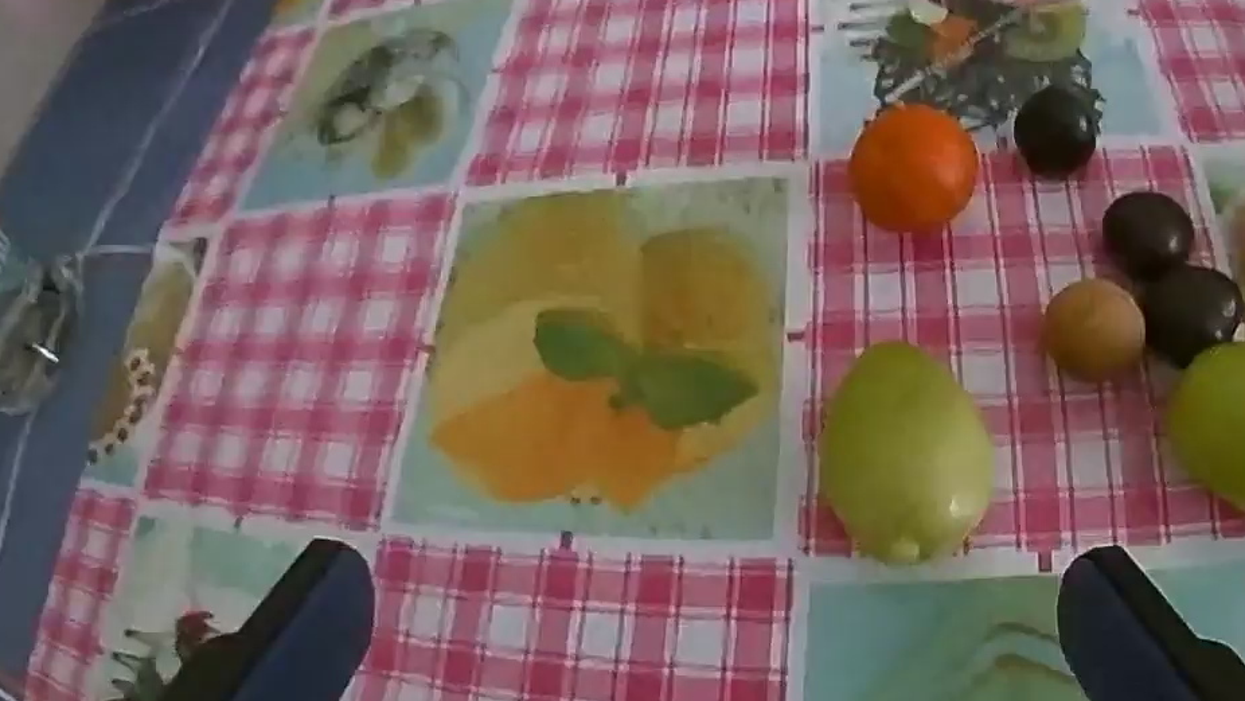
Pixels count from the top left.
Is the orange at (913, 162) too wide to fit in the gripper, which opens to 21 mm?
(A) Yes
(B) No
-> A
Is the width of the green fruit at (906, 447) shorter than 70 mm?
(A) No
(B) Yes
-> B
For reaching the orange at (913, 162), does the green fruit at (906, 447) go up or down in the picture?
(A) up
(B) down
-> A
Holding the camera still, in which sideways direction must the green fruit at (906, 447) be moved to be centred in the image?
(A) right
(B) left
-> B
